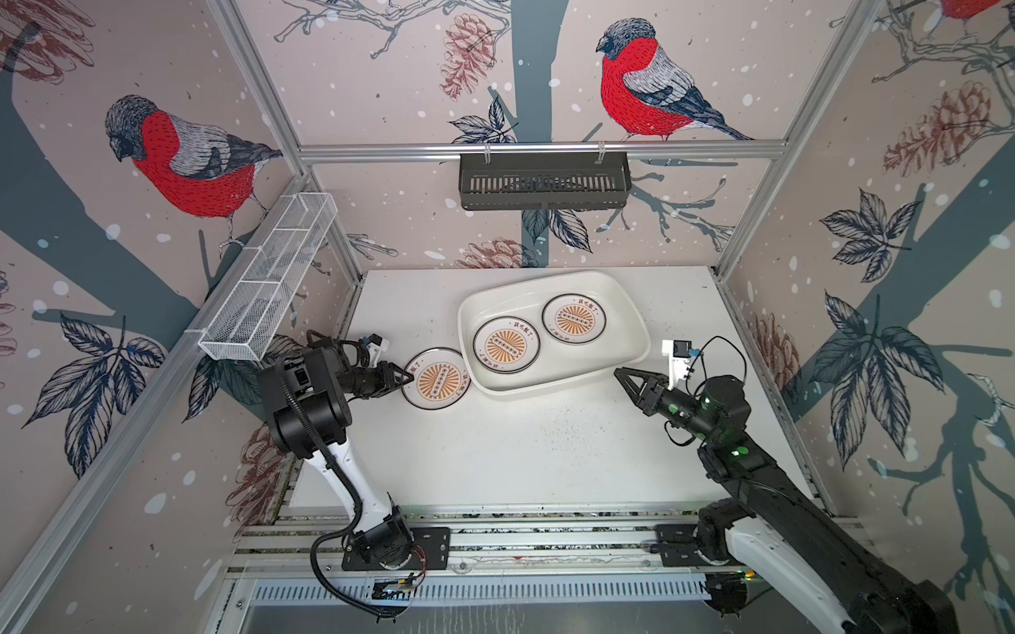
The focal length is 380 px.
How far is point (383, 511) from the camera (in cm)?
64.4
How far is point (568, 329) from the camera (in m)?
1.060
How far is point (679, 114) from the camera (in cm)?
90.7
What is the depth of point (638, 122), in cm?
92.5
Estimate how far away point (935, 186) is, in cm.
60.1
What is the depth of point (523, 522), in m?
0.788
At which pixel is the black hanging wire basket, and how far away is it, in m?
(487, 180), 0.954 m
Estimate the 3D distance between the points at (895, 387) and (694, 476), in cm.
39.4
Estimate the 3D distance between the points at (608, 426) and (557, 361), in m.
0.207
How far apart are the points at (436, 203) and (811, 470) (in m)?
1.151
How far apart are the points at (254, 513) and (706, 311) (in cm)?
123.7
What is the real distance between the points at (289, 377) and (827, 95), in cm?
118.4
